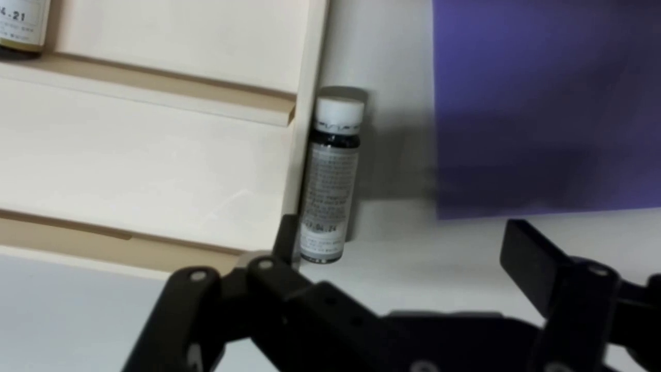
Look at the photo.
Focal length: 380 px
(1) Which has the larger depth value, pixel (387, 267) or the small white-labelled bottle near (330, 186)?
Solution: Pixel (387, 267)
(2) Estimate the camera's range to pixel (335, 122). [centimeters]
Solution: About 16.3 cm
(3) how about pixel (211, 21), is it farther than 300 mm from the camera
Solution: Nope
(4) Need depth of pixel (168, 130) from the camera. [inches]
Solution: About 7.3 in
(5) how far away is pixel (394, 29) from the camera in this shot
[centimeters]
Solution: About 16.8 cm
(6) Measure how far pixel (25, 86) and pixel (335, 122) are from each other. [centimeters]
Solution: About 15.1 cm
